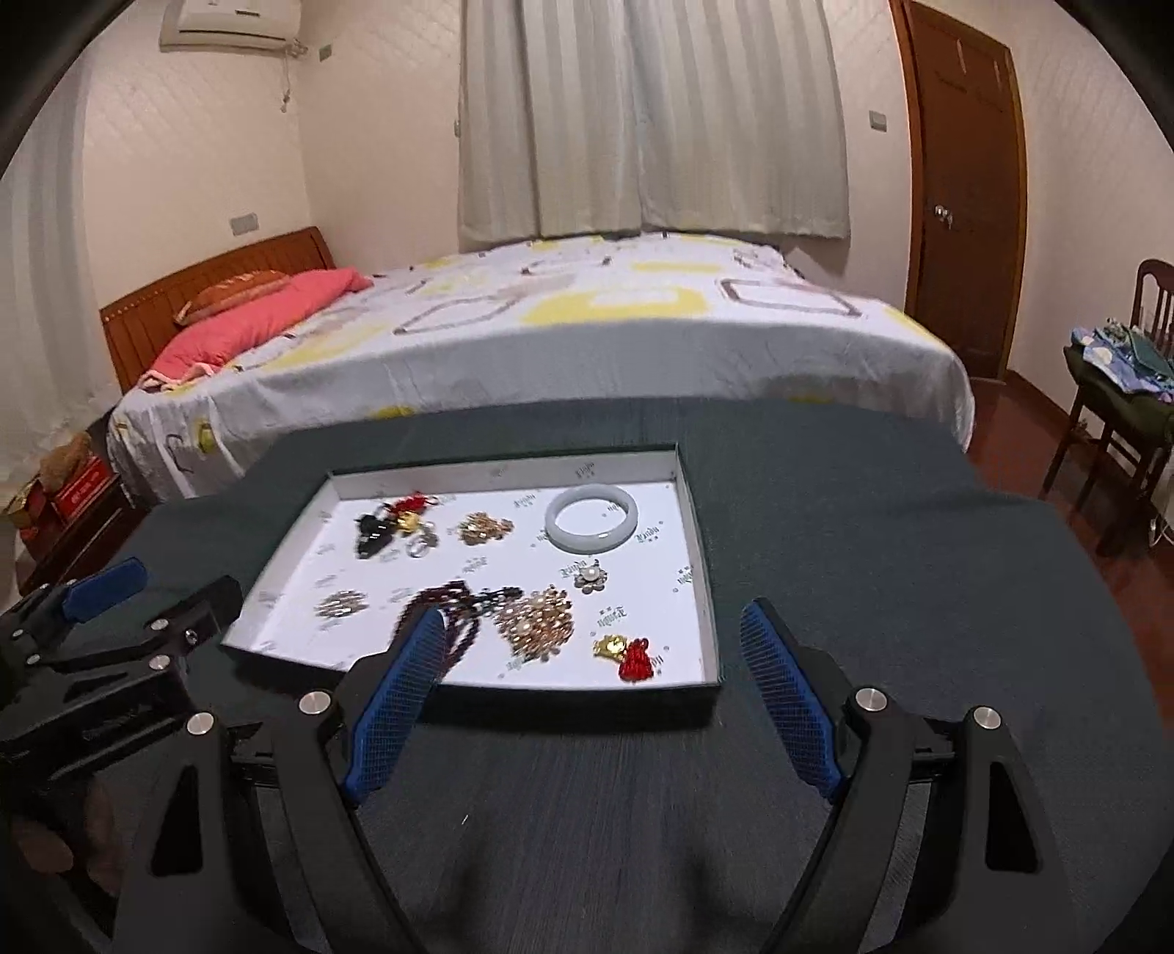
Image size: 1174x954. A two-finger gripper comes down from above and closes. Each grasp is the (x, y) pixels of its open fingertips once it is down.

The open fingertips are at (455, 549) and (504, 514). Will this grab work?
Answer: Yes

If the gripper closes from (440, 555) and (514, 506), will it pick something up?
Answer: Yes

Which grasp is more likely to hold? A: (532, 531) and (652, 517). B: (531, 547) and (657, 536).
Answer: A

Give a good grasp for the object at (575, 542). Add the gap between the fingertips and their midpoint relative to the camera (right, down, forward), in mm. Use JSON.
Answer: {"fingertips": [[532, 527], [650, 511]], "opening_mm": 90, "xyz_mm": [-2, 21, 336]}

